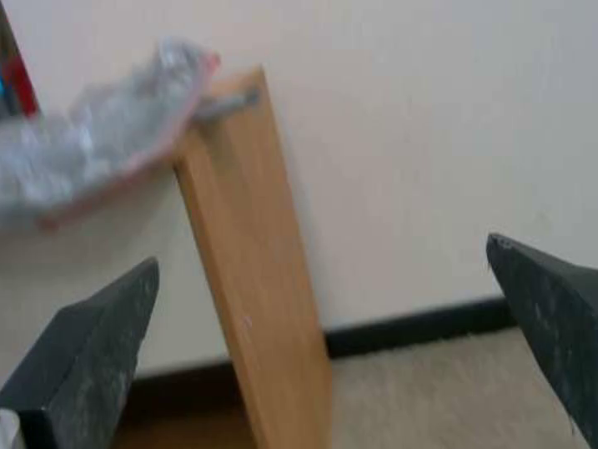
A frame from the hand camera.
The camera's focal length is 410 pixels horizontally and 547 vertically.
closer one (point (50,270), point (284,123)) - Point (50,270)
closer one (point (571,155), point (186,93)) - Point (186,93)
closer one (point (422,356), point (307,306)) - Point (307,306)
